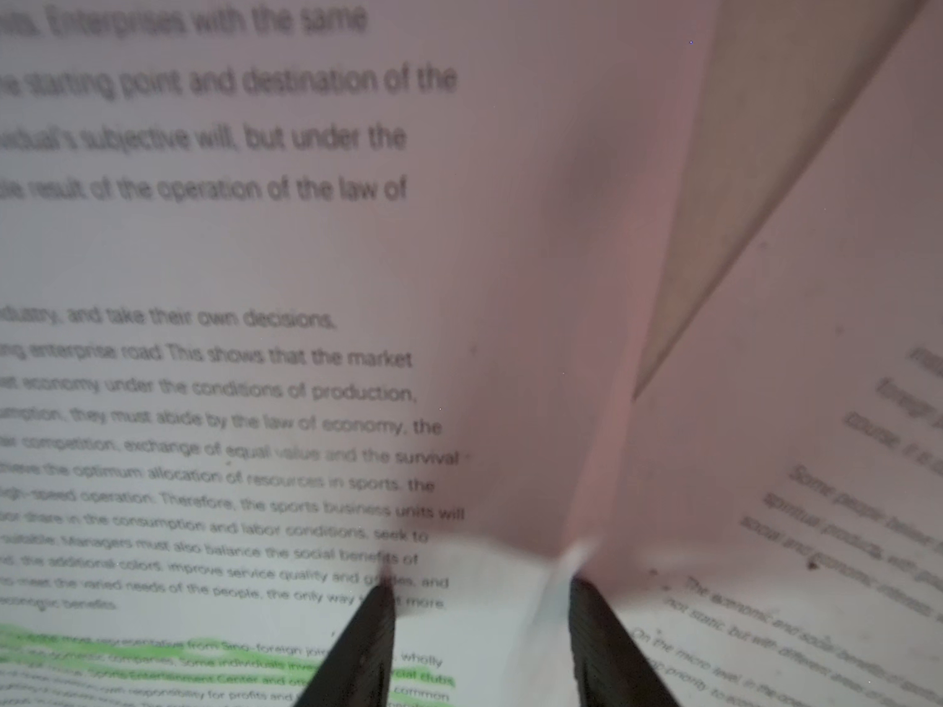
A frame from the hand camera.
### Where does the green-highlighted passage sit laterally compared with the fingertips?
8.6 cm to the left

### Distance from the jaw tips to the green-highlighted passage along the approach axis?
0.8 cm

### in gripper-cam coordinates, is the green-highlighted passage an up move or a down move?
Down

